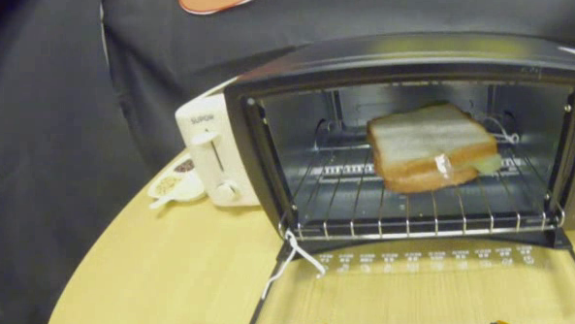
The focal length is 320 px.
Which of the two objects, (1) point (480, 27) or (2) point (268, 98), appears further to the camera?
(1) point (480, 27)

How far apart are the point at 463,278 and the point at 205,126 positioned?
1.048 feet

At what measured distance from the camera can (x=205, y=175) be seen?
1.314 ft

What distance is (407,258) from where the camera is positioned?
0.247 meters

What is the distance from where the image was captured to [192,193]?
1.543ft

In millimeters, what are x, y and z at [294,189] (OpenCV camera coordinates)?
(6, 29, 301)

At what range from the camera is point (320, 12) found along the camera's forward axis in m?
0.602

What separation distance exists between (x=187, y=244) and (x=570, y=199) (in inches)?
16.21

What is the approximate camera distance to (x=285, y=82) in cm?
21.4

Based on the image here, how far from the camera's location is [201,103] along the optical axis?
0.366m

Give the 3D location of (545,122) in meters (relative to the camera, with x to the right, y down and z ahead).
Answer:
(0.210, -0.050, 0.203)

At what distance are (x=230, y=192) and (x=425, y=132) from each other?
239 mm

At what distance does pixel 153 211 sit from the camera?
485 millimetres

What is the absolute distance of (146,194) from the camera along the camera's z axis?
0.560m

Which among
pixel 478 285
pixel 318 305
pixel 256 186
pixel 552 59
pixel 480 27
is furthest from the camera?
pixel 480 27

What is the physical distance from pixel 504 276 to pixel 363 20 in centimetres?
59.0

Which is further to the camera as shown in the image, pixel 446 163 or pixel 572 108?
pixel 446 163

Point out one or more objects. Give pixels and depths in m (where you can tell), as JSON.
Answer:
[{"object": "wire rack", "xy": [417, 209]}, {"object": "white toaster", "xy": [213, 150], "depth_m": 0.369}]
